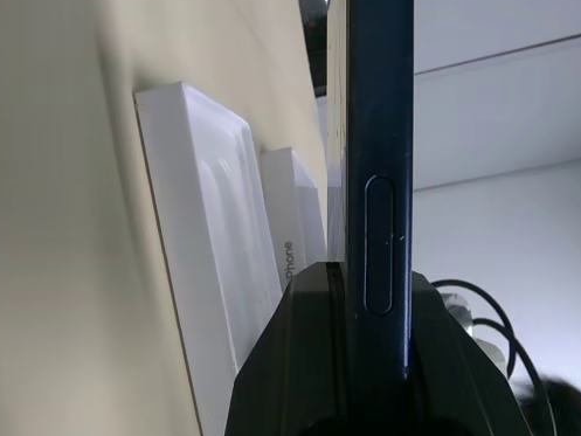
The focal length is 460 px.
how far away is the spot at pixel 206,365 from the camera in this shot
209 mm
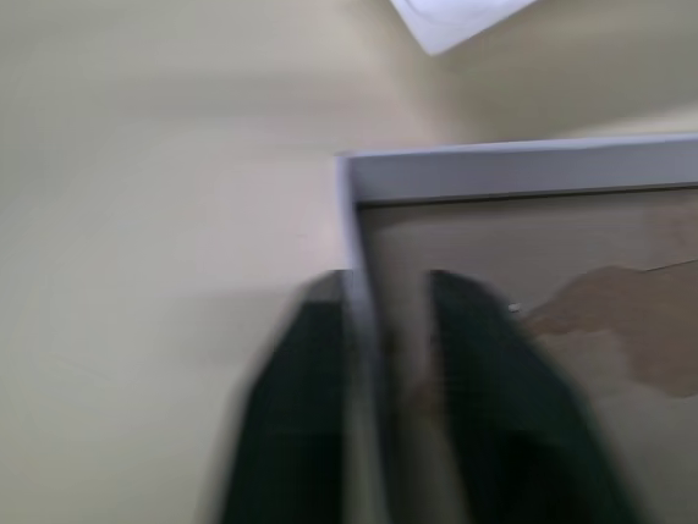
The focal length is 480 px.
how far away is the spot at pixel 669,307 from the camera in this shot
118 mm
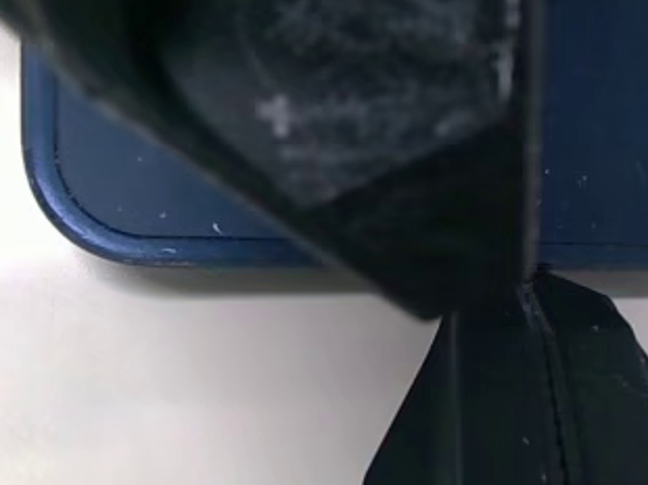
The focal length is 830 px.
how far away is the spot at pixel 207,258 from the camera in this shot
102 mm
